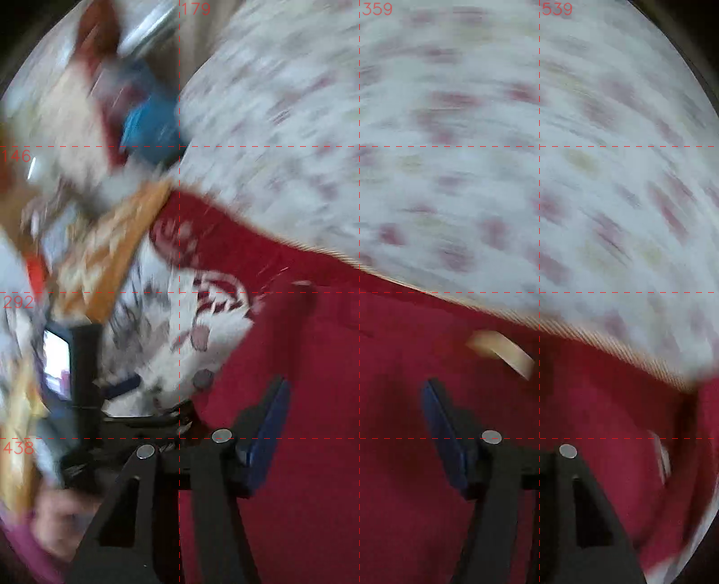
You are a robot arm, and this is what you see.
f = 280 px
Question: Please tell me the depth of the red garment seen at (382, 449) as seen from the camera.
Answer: 6.9 inches

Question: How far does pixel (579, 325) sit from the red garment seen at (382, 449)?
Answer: 8.8 inches

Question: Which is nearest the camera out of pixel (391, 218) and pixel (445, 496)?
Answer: pixel (445, 496)

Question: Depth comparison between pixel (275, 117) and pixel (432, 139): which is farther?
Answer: pixel (275, 117)

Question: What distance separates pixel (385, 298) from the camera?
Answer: 10.6 inches

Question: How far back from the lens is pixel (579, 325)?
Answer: 8.2 inches

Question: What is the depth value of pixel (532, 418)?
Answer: 6.6 inches

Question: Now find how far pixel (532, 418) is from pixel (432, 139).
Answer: 10.5 inches

